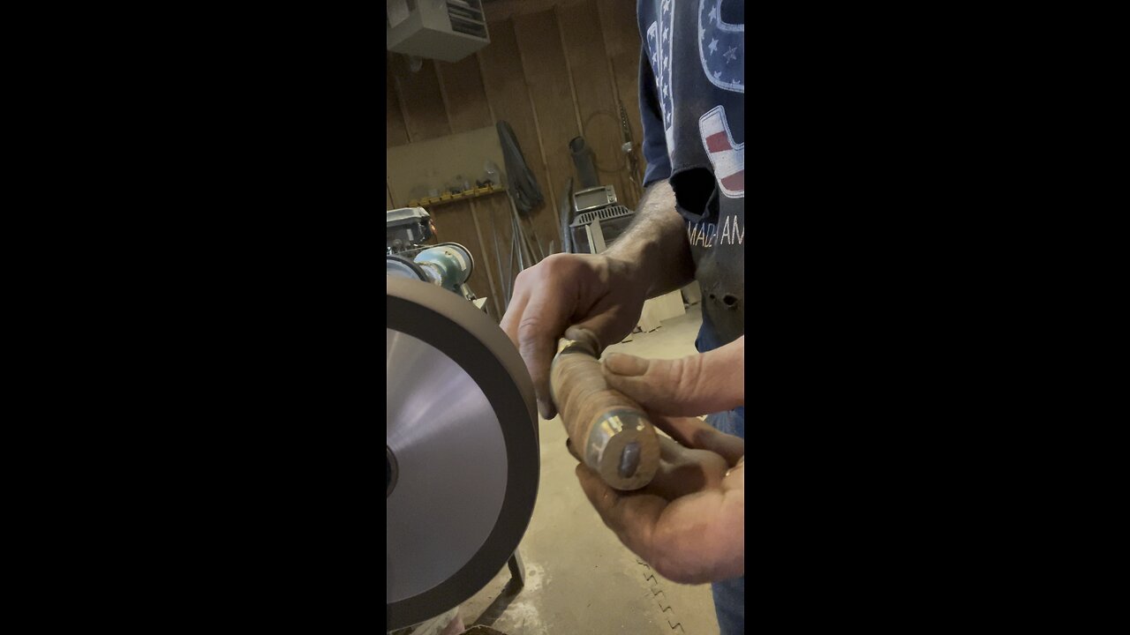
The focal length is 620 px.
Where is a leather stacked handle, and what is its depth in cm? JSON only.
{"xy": [601, 416], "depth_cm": 36.5}
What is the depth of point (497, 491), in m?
0.363
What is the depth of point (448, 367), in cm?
35.3
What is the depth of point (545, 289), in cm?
51.1
